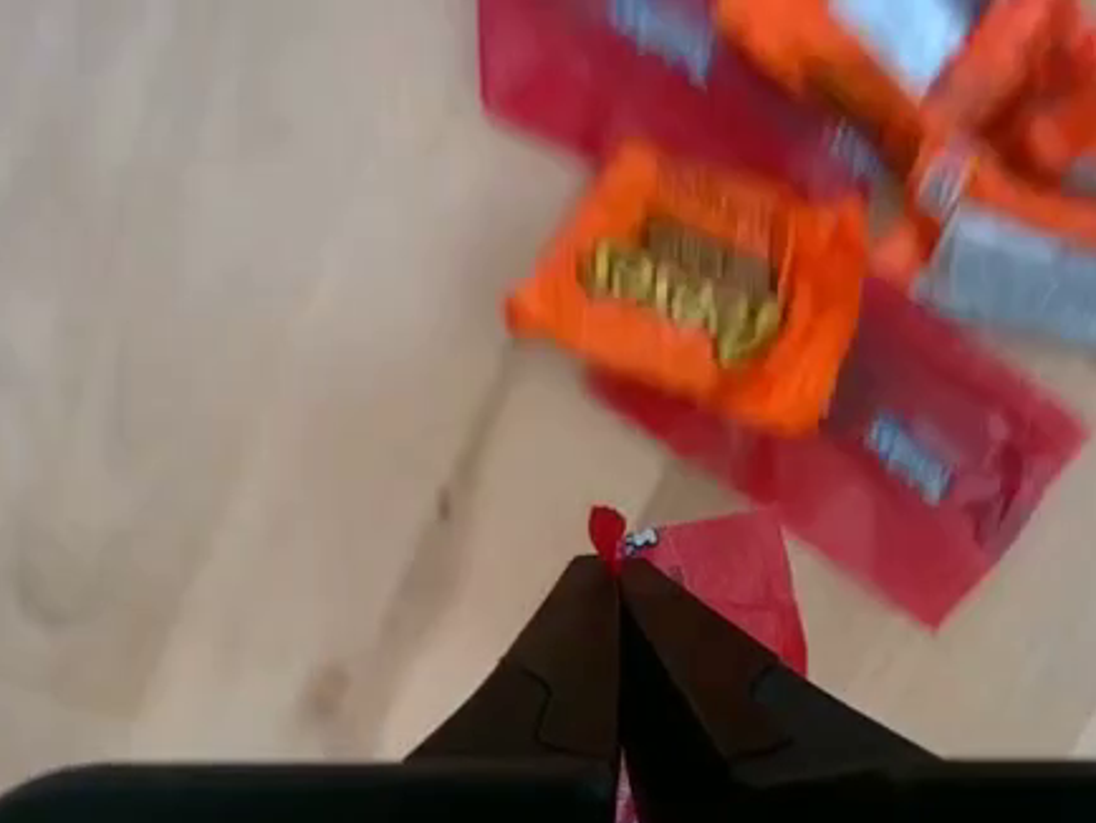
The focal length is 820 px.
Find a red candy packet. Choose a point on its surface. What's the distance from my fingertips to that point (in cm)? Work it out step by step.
Where the fingertips would meet: at (618, 600), depth ~ 11.0 cm
Red candy packet: at (612, 69), depth ~ 17.7 cm
Ahead = object depth - fingertip depth = 17.7 - 11.0 = 6.7 cm
Right of the fingertips ~ 0.5 cm
Down from the fingertips ~ -10.4 cm
Total distance = sqrt(ahead**2 + right**2 + down**2) = sqrt(6.7**2 + 0.5**2 + (-10.4)**2) = 12.4 cm
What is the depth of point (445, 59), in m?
0.181
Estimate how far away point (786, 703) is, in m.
0.066
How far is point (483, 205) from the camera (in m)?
0.188
